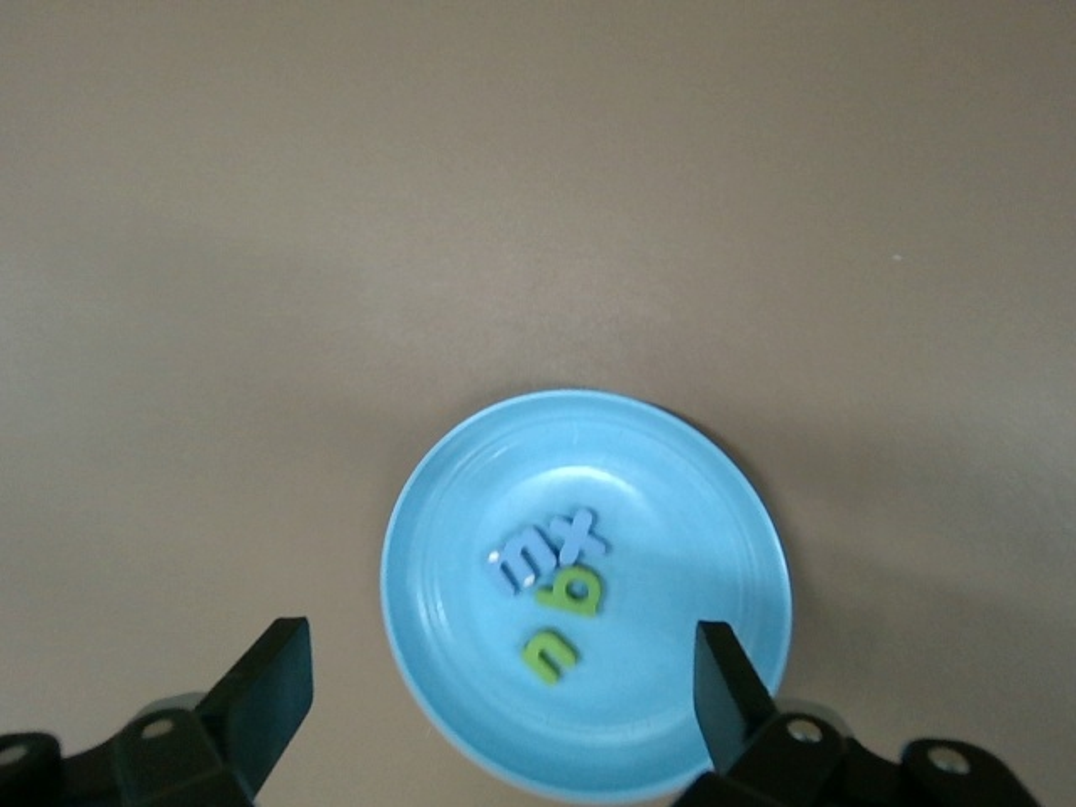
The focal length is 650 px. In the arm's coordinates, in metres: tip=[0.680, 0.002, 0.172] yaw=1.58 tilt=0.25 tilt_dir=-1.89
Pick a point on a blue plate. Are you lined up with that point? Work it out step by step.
Blue plate: at (574, 525)
Spot straight below the gripper: (602, 532)
Gap right in the picture ~ -0.014 m
Gap up in the picture ~ 0.004 m
Picture right, in the arm's axes = (cos(yaw), sin(yaw)) = (cos(1.58), sin(1.58)) = (-0.009, 1.000)
Picture up, in the arm's axes = (-sin(yaw), cos(yaw)) = (-1.000, -0.009)
Move = gap right * picture right + gap up * picture up = -0.014 * (-0.009, 1.000) + 0.004 * (-1.000, -0.009) = (-0.004, -0.014) m
Target = tip + move = (0.680, 0.002) + (-0.004, -0.014) = (0.676, -0.012) m
Length of the move = sqrt((-0.004)**2 + (-0.014)**2) = 0.015 m
Lined up (within 0.02 m)? 0.015 < 0.02, so yes
